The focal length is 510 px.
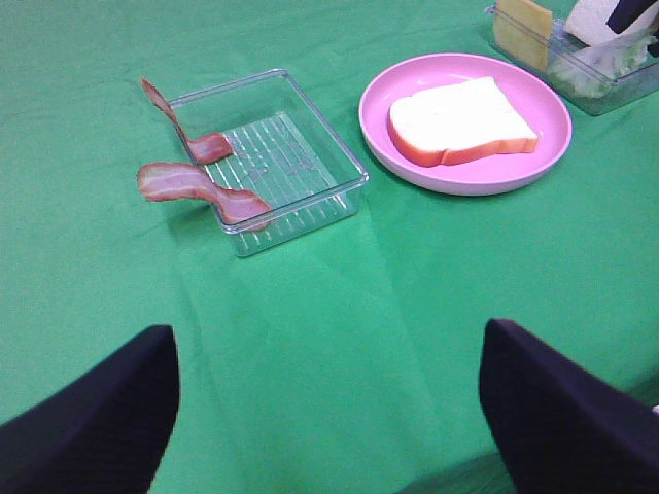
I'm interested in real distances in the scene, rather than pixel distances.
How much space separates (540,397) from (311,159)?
1.455 ft

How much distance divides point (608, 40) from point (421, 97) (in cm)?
25.4

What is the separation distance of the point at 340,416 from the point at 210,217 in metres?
0.22

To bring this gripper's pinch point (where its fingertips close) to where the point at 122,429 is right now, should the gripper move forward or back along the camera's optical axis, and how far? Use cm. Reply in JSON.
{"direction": "back", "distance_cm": 3.0}

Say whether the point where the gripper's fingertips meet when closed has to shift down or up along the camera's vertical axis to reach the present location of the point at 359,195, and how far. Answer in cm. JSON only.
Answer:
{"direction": "up", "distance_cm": 5.9}

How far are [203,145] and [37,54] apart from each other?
311 millimetres

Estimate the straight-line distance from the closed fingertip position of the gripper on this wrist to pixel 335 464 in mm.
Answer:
245

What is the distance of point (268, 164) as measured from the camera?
51.7 centimetres

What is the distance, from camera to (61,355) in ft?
1.26

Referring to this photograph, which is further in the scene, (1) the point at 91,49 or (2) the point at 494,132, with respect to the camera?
(1) the point at 91,49

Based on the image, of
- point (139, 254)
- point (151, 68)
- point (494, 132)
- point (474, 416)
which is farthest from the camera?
point (151, 68)

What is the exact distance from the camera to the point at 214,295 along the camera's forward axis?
0.42 metres

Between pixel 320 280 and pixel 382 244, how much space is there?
66mm

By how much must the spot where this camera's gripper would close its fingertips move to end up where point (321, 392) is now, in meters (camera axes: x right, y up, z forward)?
(-0.004, -0.088, 0.241)

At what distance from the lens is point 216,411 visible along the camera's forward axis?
355mm

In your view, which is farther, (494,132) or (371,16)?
(371,16)

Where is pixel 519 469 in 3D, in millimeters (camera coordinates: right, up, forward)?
(38, -49, 102)

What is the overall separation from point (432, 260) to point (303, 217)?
4.80 inches

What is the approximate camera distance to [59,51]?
0.67 m

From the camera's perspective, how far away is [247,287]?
1.379 ft

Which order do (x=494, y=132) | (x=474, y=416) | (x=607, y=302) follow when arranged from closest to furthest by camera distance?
(x=474, y=416) < (x=607, y=302) < (x=494, y=132)

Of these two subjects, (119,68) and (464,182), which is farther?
(119,68)

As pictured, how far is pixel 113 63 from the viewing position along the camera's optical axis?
64.5 cm

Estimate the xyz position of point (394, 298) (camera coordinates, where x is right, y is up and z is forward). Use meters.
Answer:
(0.055, -0.060, 0.412)

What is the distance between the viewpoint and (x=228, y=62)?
64.3cm

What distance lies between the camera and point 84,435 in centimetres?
7.7

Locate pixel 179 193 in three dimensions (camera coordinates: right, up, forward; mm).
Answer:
(-116, 24, 400)
